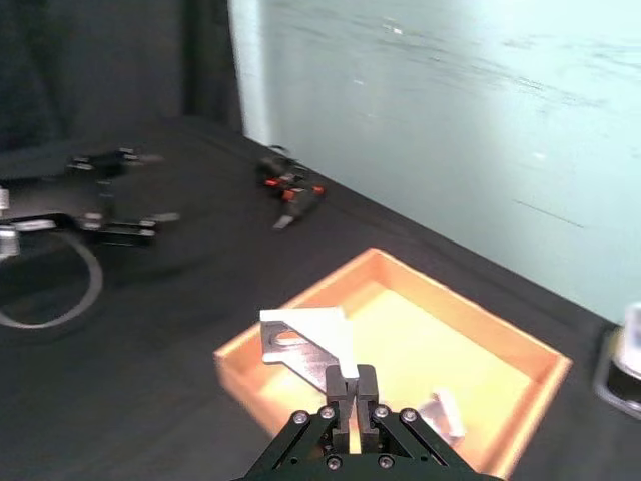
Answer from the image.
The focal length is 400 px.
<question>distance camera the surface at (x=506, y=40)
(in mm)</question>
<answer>Somewhere near 615 mm.</answer>
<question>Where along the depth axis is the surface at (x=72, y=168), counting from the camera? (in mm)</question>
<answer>Close to 343 mm.</answer>
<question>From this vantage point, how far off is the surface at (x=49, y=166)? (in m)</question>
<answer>The camera is 0.623 m from the surface at (x=49, y=166).</answer>
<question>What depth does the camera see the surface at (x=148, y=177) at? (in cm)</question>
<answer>It's about 59.9 cm away.</answer>
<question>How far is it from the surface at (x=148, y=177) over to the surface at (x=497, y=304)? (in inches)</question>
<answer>Roughly 20.2 in in a straight line.</answer>
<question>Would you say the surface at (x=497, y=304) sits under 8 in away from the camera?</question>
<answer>No</answer>
